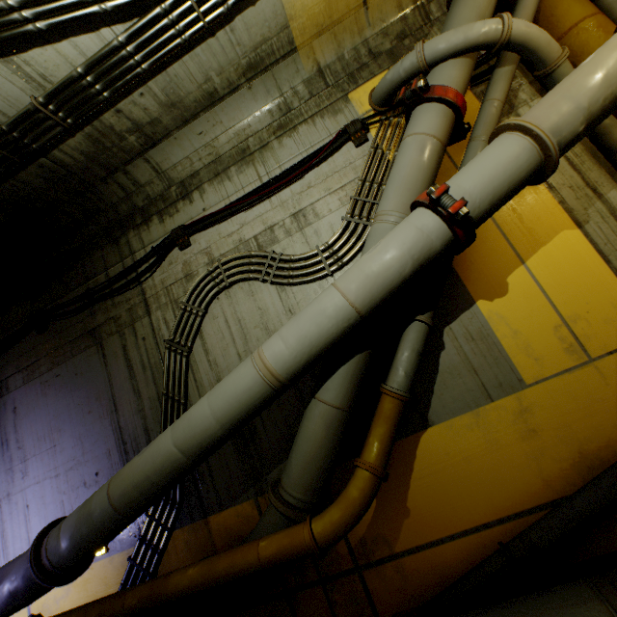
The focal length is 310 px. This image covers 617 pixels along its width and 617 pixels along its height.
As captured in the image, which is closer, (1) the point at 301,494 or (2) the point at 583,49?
(1) the point at 301,494

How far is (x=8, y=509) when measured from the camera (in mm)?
4844

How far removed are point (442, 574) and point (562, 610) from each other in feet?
4.23

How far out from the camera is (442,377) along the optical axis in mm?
3504

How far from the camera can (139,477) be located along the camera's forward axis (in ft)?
9.68

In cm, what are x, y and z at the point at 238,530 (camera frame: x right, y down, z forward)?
(-87, 275, 382)

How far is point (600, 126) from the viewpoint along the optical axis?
130 inches

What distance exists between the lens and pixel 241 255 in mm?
4410

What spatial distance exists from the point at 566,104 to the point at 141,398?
5809mm

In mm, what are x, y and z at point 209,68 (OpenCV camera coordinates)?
(-1318, -3194, 4113)

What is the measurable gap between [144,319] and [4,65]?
3.22 meters

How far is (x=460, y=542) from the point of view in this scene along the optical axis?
319cm

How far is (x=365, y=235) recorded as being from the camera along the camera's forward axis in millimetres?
3955

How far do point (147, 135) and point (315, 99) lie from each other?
8.43ft

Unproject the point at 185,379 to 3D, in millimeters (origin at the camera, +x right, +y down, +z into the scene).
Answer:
(-1721, 992, 4320)

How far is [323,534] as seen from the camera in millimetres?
2570

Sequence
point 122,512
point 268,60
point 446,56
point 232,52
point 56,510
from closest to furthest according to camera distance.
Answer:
point 122,512
point 446,56
point 232,52
point 268,60
point 56,510

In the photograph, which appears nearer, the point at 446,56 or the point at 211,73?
the point at 446,56

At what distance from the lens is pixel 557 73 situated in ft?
11.0

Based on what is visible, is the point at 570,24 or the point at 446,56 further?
the point at 570,24

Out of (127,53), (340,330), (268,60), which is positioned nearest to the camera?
(340,330)

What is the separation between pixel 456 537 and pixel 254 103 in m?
6.18

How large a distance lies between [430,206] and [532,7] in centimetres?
321
